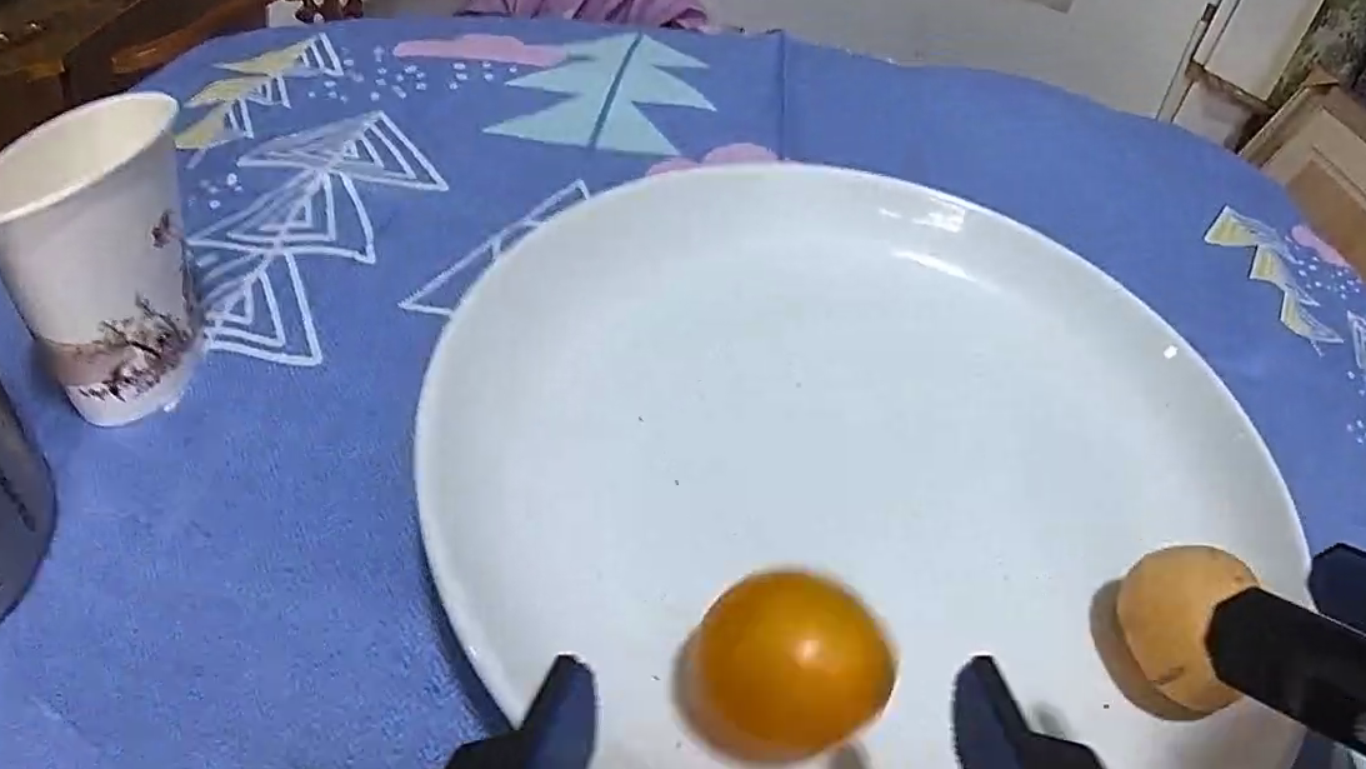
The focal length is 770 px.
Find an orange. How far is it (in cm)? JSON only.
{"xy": [786, 662], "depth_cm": 13.7}
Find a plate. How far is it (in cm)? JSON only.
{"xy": [710, 379], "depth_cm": 22.4}
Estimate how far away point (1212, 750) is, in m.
0.165
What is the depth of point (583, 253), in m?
0.218
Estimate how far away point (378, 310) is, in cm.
22.2
